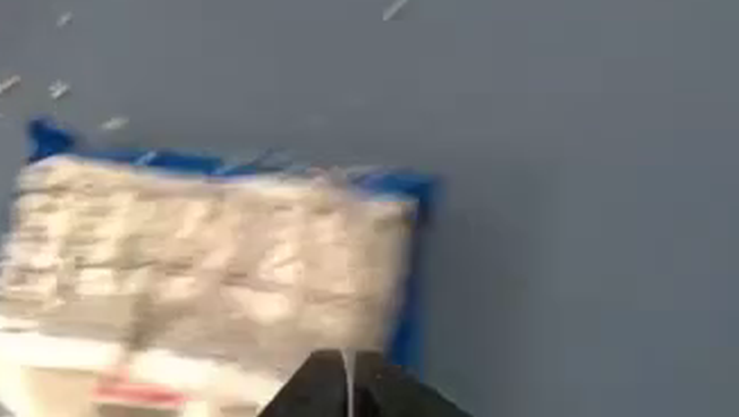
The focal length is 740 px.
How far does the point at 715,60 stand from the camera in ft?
0.70

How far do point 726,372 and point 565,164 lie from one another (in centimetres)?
6.7

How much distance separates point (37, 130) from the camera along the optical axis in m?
0.24

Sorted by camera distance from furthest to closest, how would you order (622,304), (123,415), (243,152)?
1. (243,152)
2. (622,304)
3. (123,415)

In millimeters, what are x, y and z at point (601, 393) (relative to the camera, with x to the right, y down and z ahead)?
(58, 47, 192)

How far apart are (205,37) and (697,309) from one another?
16.9 cm

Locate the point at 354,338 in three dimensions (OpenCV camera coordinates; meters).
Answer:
(-0.004, 0.032, 0.179)

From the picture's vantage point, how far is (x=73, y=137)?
242 millimetres

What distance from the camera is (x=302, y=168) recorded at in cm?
22.5

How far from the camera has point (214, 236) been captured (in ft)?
0.61

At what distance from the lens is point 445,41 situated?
23.0cm

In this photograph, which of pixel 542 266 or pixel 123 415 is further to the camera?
pixel 542 266

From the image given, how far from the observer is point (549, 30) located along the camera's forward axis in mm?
226

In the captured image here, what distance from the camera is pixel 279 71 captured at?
0.24 metres

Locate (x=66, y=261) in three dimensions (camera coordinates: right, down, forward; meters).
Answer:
(-0.082, 0.014, 0.190)

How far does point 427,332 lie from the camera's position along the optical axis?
204mm

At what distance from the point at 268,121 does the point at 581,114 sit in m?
0.09

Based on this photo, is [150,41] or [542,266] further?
[150,41]

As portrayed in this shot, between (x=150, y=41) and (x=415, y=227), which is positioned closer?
(x=415, y=227)

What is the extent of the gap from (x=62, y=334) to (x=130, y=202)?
0.129 feet

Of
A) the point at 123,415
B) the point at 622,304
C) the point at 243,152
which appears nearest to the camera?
the point at 123,415

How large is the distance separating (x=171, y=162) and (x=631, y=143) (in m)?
0.13

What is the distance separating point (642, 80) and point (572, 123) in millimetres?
22
